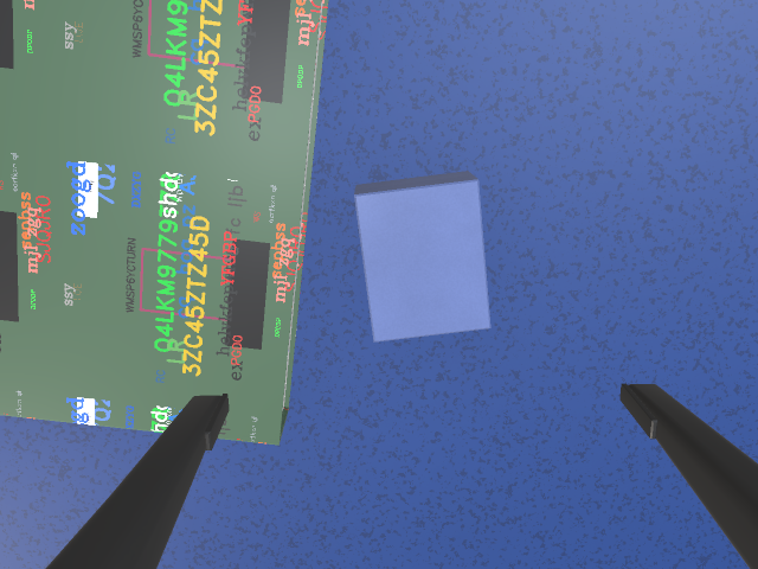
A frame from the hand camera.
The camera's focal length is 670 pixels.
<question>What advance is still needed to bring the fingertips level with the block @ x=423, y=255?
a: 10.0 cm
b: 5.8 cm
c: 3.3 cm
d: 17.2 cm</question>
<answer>a</answer>
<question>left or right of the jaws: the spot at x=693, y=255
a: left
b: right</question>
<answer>b</answer>
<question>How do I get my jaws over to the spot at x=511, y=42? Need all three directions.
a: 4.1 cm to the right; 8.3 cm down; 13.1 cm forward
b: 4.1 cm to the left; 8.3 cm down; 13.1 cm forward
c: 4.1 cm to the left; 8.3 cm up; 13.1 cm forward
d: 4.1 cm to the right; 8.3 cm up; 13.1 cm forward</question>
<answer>d</answer>
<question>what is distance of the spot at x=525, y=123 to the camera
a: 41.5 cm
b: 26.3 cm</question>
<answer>b</answer>
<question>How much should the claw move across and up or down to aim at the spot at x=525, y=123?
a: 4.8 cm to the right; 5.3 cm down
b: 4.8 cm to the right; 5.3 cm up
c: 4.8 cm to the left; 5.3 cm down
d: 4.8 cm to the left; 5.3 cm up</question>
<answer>b</answer>
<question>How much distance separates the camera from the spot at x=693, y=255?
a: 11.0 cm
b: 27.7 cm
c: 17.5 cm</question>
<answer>b</answer>
